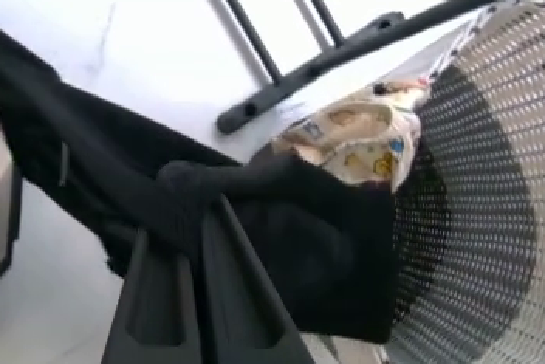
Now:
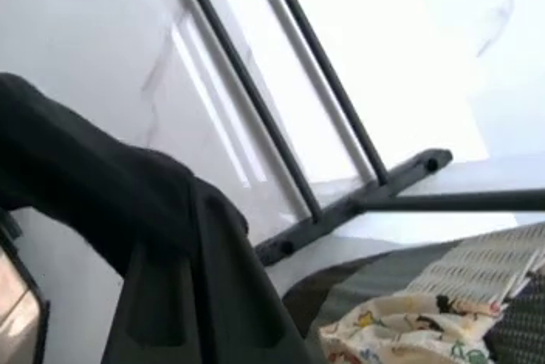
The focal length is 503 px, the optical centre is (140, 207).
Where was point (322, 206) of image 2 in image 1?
[283, 72]
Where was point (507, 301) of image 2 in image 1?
[434, 76]
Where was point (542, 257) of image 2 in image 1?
[466, 37]
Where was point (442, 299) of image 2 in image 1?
[377, 87]
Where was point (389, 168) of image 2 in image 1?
[346, 35]
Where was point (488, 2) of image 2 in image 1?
out of view
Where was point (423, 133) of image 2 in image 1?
out of view
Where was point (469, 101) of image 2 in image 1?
out of view
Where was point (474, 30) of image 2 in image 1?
out of view
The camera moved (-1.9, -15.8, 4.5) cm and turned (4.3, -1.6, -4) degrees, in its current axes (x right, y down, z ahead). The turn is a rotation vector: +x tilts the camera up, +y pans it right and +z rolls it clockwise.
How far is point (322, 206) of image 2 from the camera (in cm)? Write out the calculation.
Match in image 1: (283, 72)
Lens distortion: small
With the camera's turn undone = (283, 72) rotated by (-4.3, 1.6, 4) degrees = (304, 121)
Parallax in y = 121 - 206 = -85 px
Pixels from centre = 121 - 207 = -86 px
Depth = (focal length * move down - pixels from centre * move ahead) / parallax = (503 * (-15.8) - (-86) * 4.5) / (-85) = (-7947.4 - (-387)) / (-85) = -7560.4 / (-85) = 88.9 cm
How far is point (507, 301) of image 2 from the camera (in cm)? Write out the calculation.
Match in image 1: (434, 76)
Lens distortion: small
With the camera's turn undone = (434, 76) rotated by (-4.3, 1.6, 4) degrees = (456, 135)
Parallax in y = 135 - 301 = -166 px
Pixels from centre = 135 - 207 = -72 px
Depth = (focal length * move down - pixels from centre * move ahead) / parallax = (503 * (-15.8) - (-72) * 4.5) / (-166) = (-7947.4 - (-324)) / (-166) = -7623.4 / (-166) = 45.9 cm
